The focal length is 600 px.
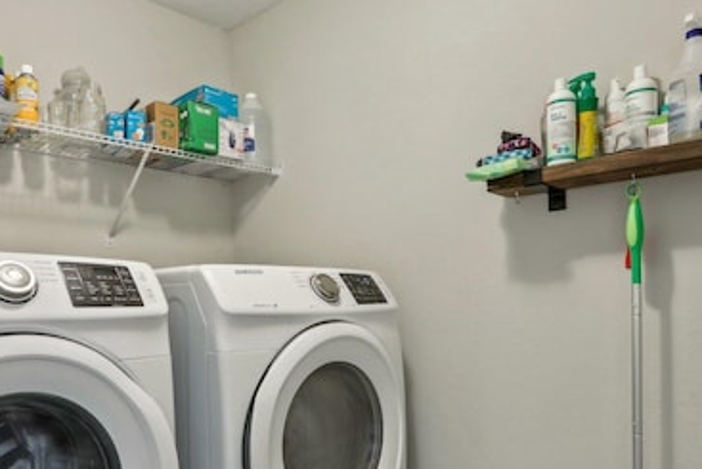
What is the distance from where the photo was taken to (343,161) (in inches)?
81.9

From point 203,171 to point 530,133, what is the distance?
3.98 ft

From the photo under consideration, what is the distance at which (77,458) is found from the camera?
1.11 metres

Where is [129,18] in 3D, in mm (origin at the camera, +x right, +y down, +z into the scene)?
(-829, -798, 2194)

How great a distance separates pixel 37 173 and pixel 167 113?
0.48m

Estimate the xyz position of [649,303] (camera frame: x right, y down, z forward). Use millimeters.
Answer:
(656, 161, 1445)

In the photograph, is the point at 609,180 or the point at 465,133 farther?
the point at 465,133

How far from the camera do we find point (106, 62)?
2.09m

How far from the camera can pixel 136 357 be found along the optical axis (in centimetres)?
114

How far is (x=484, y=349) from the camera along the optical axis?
1.70m

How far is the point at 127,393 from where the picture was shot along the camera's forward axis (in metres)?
1.09

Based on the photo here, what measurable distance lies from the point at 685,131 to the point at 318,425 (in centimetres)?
106

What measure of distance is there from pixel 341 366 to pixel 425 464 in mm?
449

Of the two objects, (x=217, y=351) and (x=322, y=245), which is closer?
(x=217, y=351)

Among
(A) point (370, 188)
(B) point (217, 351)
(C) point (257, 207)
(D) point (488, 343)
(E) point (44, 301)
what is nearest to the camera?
(E) point (44, 301)

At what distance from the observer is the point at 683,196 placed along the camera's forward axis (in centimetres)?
142

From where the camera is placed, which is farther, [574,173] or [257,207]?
[257,207]

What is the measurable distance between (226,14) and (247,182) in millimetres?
674

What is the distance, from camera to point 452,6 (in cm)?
185

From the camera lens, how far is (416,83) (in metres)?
1.91

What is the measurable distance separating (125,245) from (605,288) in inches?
60.2

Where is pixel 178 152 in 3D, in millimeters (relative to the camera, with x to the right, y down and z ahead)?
(-578, -273, 1958)

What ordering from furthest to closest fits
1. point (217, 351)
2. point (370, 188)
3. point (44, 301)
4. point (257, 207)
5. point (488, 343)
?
point (257, 207)
point (370, 188)
point (488, 343)
point (217, 351)
point (44, 301)
